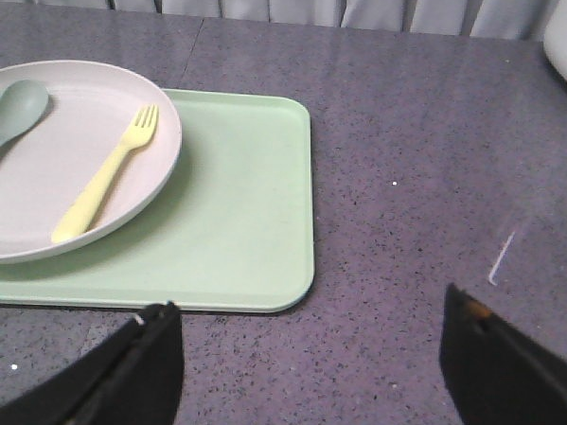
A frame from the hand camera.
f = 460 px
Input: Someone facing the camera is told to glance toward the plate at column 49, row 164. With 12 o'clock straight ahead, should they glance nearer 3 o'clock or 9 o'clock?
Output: 3 o'clock
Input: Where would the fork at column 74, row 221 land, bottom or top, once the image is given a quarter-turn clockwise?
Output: top
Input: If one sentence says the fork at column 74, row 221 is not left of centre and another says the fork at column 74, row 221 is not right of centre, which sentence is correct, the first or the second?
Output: the second
